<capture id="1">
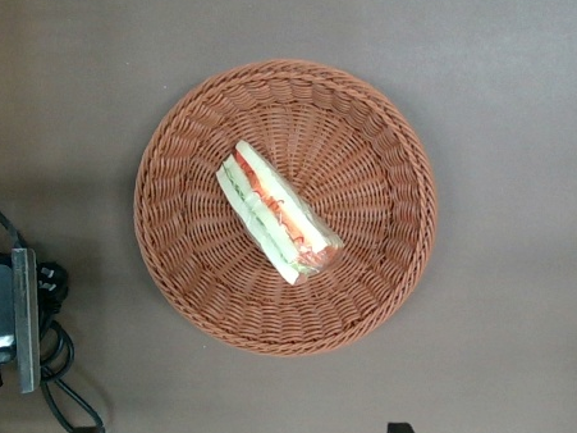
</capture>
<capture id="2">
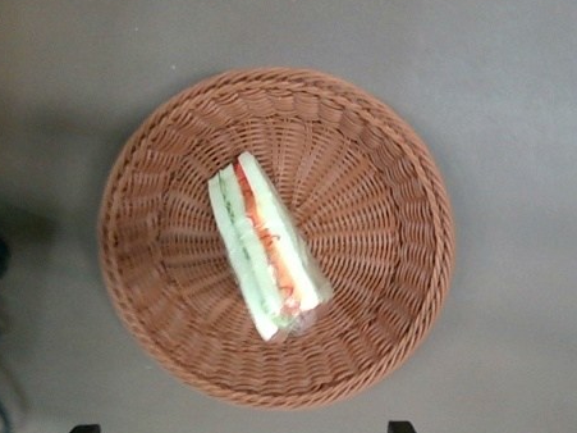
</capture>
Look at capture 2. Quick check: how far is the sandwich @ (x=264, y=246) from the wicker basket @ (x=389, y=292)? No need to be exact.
About 15 centimeters, straight-line.
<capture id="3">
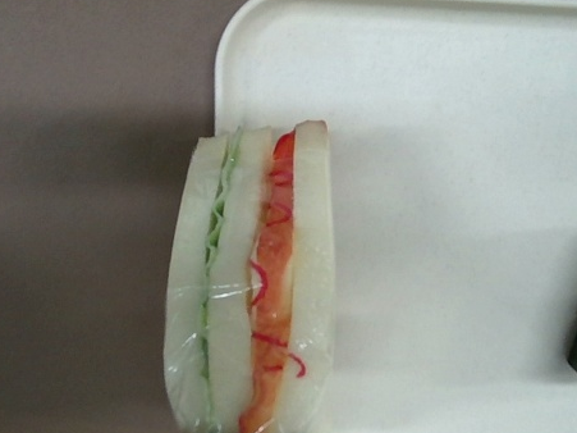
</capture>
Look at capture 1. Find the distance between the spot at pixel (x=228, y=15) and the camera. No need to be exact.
About 50 centimeters.
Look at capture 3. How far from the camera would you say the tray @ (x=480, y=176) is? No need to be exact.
The camera is 22 centimeters from the tray @ (x=480, y=176).
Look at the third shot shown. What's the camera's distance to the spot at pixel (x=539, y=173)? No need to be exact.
About 22 centimeters.
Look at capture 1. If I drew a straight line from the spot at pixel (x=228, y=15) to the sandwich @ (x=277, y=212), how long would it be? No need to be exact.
It comes to 21 centimeters.
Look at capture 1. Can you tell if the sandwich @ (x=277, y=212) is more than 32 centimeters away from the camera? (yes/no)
yes
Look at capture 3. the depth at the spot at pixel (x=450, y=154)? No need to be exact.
About 22 centimeters from the camera.
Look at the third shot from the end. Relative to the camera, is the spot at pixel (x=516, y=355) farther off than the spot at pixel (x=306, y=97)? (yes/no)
yes
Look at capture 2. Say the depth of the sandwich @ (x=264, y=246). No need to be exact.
Roughly 36 centimeters.
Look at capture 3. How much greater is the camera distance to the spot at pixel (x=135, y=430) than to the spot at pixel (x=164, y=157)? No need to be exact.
The spot at pixel (x=135, y=430) sits 3 centimeters further back.
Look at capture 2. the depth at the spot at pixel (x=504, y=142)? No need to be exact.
Around 43 centimeters.
